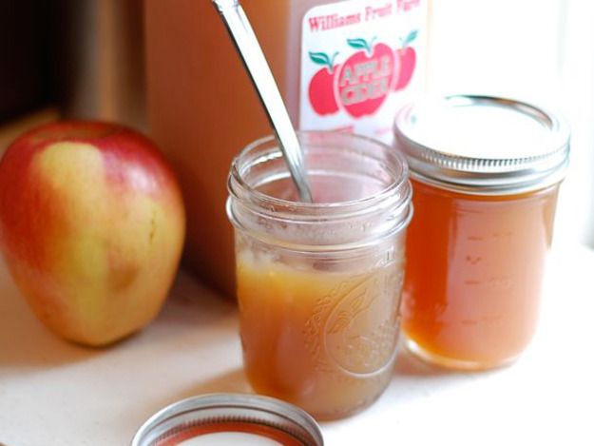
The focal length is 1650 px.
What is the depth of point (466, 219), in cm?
64.9
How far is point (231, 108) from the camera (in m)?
0.69
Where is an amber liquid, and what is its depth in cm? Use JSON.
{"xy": [475, 275], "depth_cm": 65.9}
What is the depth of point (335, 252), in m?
0.62
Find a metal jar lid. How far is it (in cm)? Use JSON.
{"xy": [482, 145], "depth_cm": 65.7}
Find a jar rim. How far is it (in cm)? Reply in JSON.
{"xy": [315, 208], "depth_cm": 61.8}
